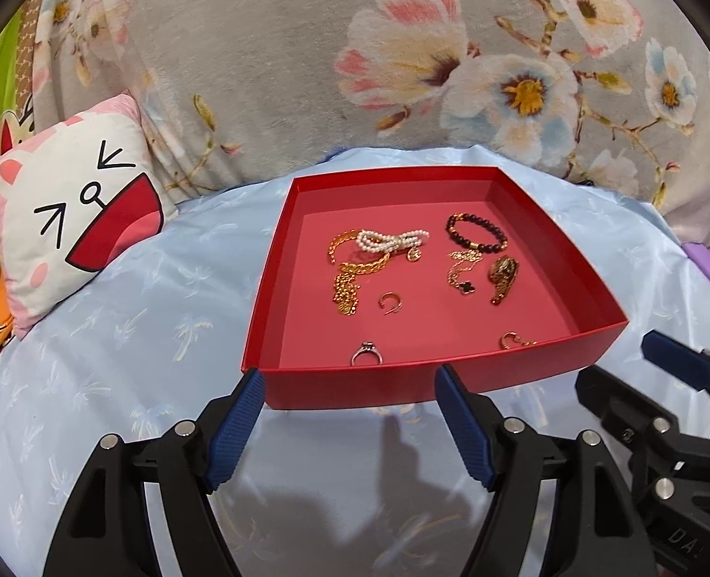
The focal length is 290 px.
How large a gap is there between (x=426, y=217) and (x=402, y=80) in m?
0.196

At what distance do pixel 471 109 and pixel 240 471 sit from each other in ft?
1.505

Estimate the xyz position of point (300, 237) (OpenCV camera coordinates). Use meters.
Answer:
(-0.057, -0.053, 0.295)

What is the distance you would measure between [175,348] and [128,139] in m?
0.411

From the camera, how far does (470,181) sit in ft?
1.013

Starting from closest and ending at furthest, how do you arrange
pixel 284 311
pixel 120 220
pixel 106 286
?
pixel 284 311
pixel 106 286
pixel 120 220

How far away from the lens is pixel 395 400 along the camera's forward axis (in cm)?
15.5

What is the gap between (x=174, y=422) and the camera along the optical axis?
0.497ft

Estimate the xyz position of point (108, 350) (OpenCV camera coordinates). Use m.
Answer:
(-0.239, 0.060, 0.200)

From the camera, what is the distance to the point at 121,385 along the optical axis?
0.557 ft

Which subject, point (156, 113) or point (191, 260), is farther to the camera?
point (156, 113)

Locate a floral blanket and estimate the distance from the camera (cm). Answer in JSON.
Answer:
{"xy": [277, 79], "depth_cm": 31.9}

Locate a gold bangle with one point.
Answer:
(348,242)

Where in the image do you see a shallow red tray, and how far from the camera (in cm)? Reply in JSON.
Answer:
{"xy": [411, 384], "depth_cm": 14.1}

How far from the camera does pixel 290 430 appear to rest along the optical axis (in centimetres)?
15.2

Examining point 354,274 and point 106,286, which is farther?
point 106,286

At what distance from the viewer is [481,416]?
0.249 feet

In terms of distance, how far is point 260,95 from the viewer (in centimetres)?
33.7

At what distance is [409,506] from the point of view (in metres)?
0.113

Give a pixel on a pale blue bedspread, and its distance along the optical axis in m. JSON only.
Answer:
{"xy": [112, 343], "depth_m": 0.207}

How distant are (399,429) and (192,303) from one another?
0.711 ft
